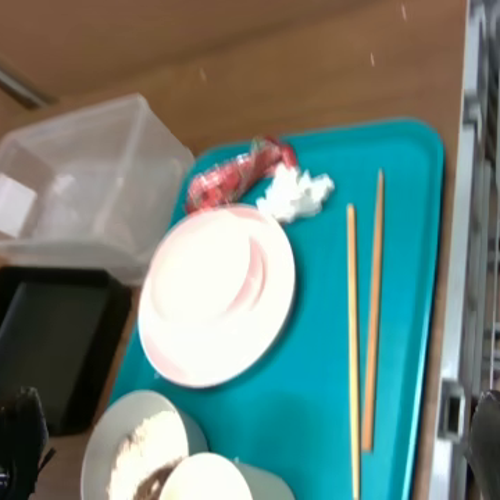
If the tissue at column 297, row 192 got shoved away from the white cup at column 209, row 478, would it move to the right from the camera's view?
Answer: yes
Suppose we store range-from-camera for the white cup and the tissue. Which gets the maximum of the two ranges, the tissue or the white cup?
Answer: the tissue
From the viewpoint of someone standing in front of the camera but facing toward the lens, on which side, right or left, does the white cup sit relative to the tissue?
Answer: right
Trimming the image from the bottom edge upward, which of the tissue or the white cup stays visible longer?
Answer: the tissue
